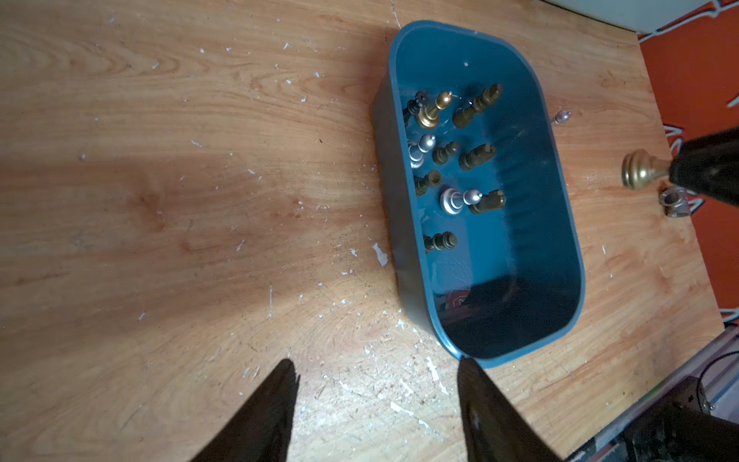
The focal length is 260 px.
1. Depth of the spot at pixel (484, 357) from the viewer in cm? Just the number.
17.5
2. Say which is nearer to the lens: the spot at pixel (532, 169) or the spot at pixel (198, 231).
spot at pixel (198, 231)
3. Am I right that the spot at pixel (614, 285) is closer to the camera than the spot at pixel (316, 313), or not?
no
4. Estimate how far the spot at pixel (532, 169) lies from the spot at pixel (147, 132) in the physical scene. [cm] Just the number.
32.1
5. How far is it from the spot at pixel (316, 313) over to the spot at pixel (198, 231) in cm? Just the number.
10.0
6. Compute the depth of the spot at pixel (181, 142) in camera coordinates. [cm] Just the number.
18.3
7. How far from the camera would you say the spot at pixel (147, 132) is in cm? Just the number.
17.6
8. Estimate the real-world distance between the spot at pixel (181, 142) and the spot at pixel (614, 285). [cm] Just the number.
51.2
